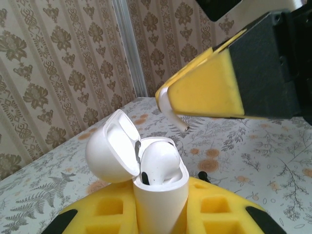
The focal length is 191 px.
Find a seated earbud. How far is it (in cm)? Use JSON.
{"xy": [158, 159], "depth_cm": 6.9}
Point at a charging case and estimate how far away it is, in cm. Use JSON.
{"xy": [161, 205], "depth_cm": 6.4}
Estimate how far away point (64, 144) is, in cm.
58.0
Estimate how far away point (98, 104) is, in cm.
71.4
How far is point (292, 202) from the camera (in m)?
0.266
